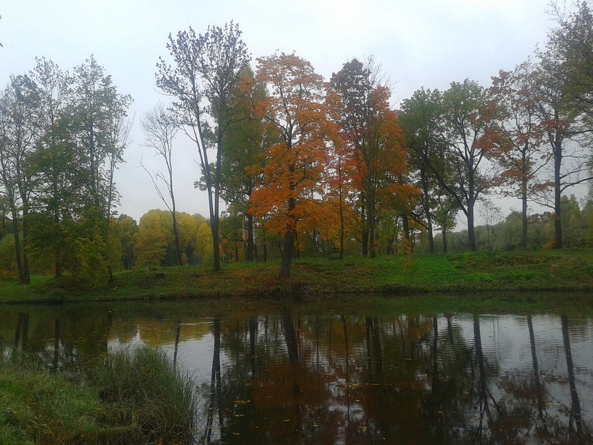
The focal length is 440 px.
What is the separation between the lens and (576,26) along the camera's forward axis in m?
16.3

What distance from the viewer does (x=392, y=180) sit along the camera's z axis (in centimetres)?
3528

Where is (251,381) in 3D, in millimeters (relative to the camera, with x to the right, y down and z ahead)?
(-771, 2707, 7527)

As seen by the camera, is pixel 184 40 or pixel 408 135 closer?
pixel 184 40

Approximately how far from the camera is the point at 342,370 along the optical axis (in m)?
8.00

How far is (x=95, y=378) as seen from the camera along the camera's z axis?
6.52 metres

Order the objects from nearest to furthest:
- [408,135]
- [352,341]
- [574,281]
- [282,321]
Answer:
1. [352,341]
2. [282,321]
3. [574,281]
4. [408,135]

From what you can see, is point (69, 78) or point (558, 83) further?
point (69, 78)

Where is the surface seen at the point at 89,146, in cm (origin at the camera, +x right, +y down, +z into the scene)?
(-1377, -505, 2931)

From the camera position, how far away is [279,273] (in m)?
26.9

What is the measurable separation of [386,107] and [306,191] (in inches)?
370

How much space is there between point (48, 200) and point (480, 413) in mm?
28011

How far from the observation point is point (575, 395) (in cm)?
616

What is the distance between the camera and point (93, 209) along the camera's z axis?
87.7ft

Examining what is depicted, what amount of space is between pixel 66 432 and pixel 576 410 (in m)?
6.05

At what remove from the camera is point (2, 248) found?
43.9 m

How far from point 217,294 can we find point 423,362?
18.6 metres

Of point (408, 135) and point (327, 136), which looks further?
point (408, 135)

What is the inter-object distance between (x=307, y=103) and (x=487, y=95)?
1502 centimetres

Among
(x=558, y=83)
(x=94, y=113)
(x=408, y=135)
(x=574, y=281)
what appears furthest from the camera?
(x=408, y=135)

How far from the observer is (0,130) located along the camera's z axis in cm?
3088

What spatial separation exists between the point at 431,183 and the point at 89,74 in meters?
27.9

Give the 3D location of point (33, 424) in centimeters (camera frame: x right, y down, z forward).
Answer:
(-279, 214, 468)
